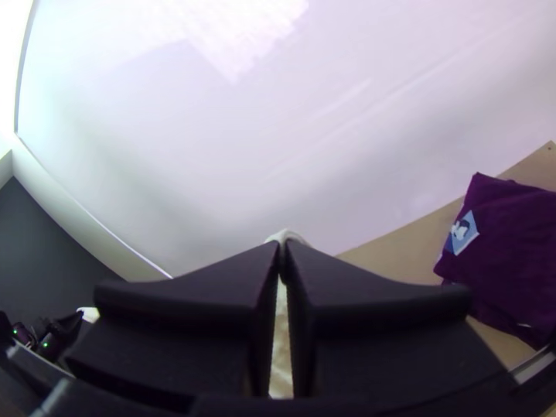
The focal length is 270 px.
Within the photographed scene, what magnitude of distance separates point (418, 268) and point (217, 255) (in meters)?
0.755

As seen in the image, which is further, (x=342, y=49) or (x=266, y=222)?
(x=266, y=222)

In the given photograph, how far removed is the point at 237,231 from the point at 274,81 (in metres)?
0.524

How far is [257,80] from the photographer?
51.9cm

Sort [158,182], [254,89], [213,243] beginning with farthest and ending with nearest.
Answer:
[213,243] → [158,182] → [254,89]

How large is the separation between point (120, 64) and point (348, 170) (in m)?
0.661

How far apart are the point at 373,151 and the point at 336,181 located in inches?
4.98

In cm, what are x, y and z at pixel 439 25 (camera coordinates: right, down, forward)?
(31.7, -34.6, 35.1)

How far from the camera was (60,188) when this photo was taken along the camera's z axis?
1.011m

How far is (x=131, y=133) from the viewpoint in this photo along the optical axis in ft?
2.242

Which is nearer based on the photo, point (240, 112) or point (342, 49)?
point (342, 49)

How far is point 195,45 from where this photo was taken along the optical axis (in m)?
0.480

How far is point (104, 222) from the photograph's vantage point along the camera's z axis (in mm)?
1093

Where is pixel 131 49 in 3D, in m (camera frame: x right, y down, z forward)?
(-0.373, -0.381, 0.499)

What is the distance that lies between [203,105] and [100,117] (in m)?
0.390

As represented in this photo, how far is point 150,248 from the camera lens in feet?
3.710

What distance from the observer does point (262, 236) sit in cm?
87.6

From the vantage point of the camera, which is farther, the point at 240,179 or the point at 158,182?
the point at 158,182

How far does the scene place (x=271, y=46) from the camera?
1.515ft

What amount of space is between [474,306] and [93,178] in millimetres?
1207

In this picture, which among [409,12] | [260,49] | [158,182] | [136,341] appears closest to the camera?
[136,341]

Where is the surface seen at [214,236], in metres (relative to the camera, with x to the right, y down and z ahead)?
(-0.227, 0.102, 0.935)

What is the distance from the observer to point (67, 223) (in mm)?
1265
